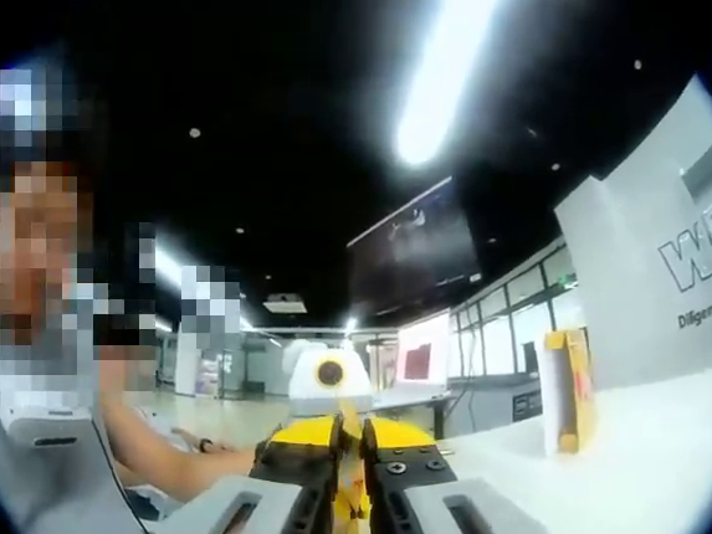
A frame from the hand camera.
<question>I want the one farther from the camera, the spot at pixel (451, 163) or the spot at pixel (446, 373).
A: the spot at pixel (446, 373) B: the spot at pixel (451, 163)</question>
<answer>B: the spot at pixel (451, 163)</answer>
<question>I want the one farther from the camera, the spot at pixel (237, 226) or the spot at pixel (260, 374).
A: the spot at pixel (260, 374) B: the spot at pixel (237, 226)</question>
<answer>A: the spot at pixel (260, 374)</answer>
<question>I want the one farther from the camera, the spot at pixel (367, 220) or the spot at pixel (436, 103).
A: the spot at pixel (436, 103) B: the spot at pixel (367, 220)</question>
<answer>B: the spot at pixel (367, 220)</answer>
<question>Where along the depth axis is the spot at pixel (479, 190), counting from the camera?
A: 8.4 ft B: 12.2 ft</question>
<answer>A: 8.4 ft</answer>
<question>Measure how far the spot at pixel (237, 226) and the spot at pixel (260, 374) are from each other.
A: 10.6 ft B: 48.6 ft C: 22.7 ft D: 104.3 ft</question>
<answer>A: 10.6 ft</answer>
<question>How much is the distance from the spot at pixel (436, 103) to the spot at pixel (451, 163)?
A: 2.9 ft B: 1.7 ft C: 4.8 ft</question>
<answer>A: 2.9 ft</answer>
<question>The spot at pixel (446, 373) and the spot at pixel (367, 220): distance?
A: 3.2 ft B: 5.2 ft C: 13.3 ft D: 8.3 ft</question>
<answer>D: 8.3 ft</answer>
